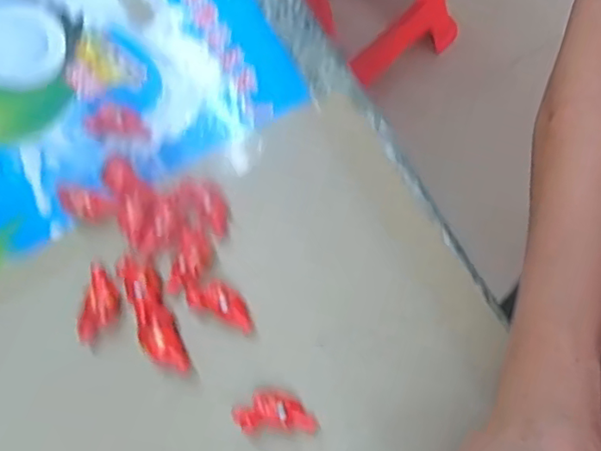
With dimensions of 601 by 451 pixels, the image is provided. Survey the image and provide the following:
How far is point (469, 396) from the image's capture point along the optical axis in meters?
0.269

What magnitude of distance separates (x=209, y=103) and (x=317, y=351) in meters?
0.164

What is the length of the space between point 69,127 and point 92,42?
0.198 ft

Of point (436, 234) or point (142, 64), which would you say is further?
point (142, 64)

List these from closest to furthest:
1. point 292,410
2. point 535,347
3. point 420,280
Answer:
point 535,347, point 292,410, point 420,280

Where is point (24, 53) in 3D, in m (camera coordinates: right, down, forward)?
(-0.166, -0.105, 0.405)

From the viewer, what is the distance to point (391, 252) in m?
0.320

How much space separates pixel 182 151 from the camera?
357 millimetres

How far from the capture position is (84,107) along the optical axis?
14.95 inches

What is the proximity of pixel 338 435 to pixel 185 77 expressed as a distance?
0.230m

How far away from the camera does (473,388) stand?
0.271m

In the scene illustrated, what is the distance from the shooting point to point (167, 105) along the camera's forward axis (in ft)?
1.214

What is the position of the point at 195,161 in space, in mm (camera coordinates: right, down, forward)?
(-57, -35, 352)

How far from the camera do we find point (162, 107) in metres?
0.370

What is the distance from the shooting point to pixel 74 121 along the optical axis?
0.379 metres

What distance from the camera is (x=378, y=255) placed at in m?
0.321

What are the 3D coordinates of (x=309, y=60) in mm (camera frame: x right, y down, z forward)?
(8, -100, 370)

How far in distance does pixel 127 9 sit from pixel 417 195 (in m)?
0.224

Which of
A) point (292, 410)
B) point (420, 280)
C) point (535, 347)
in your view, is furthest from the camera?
point (420, 280)

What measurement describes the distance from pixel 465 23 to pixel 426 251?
99.2cm

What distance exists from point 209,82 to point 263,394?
19.1 centimetres

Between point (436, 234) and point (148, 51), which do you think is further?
point (148, 51)

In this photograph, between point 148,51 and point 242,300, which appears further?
point 148,51
